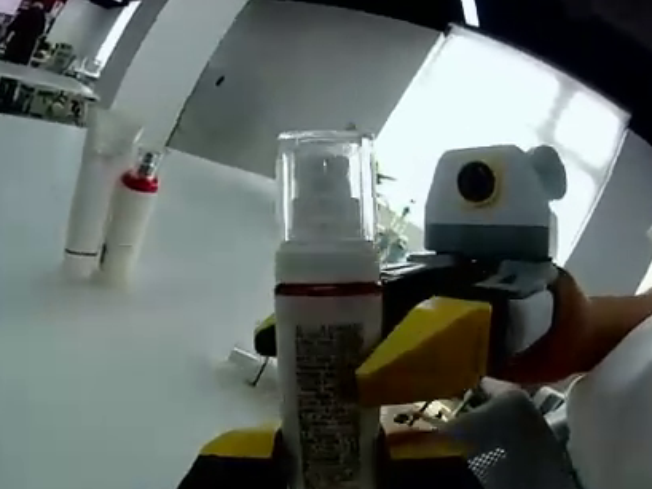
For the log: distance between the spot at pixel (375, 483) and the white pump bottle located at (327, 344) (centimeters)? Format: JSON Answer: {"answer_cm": 4.9}
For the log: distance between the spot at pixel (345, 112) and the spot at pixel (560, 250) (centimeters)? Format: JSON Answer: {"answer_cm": 205.0}
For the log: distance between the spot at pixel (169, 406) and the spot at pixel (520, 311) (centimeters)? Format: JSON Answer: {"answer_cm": 26.2}
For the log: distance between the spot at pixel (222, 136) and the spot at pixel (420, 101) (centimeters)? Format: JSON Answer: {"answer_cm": 193.4}
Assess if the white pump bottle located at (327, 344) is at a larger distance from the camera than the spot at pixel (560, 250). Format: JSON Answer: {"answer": false}
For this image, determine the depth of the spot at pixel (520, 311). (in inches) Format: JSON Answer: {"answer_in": 4.0}
